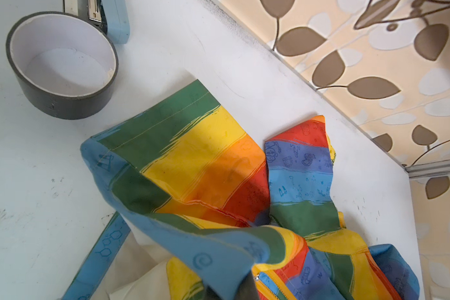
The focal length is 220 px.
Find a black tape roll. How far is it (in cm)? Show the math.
Pixel: (45, 31)
Edges: (47, 113), (72, 15)
Size in the image = √((72 − 47)² + (113 − 15)²) = 101 px
True size ≈ 9.4 cm
Distance from the camera = focal length × true size ÷ size in the image = 220 × 9.4 ÷ 101 = 20.5 cm
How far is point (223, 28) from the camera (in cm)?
41.0
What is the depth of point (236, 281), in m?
0.075
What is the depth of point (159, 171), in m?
0.262
